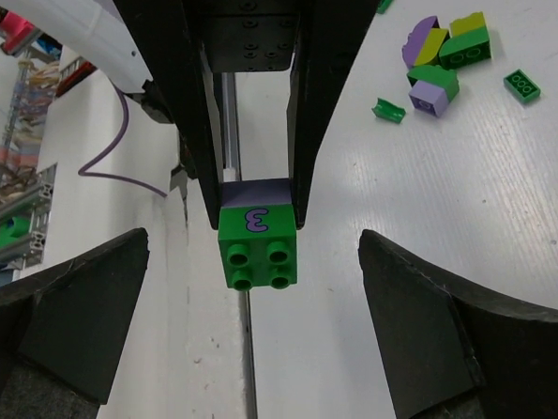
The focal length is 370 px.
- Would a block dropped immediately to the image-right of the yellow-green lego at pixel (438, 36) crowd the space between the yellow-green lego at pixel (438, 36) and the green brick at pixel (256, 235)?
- No
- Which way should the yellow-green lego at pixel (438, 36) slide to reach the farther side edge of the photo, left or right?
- Left
